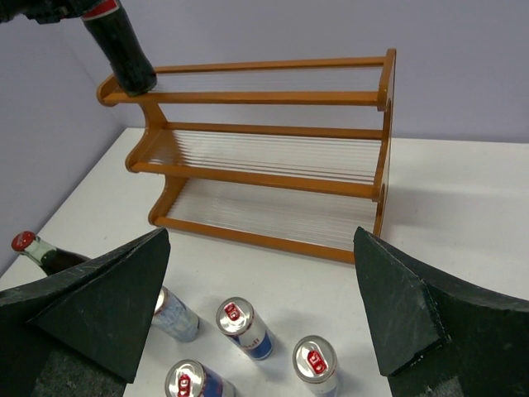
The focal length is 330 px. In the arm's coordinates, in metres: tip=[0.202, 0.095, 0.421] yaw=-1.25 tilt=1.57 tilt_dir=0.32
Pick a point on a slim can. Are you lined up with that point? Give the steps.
Slim can: at (190, 380)
Where the gripper would land, going straight down: (330, 374)
Error right in the picture ≈ -0.169 m
Error up in the picture ≈ -0.001 m
Picture right, in the arm's axes = (cos(yaw), sin(yaw)) = (cos(-1.25), sin(-1.25)) = (0.315, -0.949)
Picture up, in the arm's axes = (-sin(yaw), cos(yaw)) = (0.949, 0.315)
Move = error right × picture right + error up × picture up = -0.169 × (0.315, -0.949) + (-0.001) × (0.949, 0.315) = (-0.054, 0.160) m
Goal = tip + move = (0.202, 0.095) + (-0.054, 0.160) = (0.148, 0.255) m
Length of the move = √((-0.054)² + 0.160²) = 0.169 m
Lined up (within 0.02 m)? 0.169 ≥ 0.02, so no
